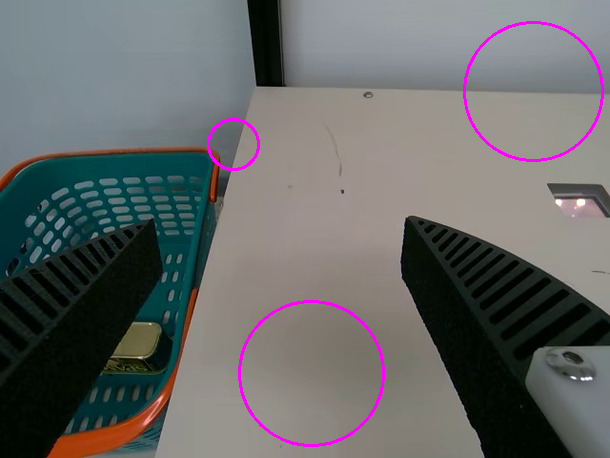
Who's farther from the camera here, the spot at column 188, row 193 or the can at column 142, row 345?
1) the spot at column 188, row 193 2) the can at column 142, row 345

1

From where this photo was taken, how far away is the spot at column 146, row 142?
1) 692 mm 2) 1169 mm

1

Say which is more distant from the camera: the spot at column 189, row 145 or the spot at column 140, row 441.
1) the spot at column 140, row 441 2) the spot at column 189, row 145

2

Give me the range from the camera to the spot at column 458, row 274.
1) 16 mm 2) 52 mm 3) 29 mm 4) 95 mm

4

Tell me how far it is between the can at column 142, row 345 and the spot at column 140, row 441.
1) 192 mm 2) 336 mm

1

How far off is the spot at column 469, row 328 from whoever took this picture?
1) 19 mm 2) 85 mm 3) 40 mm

2

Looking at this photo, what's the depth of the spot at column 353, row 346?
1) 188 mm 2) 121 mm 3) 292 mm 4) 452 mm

3

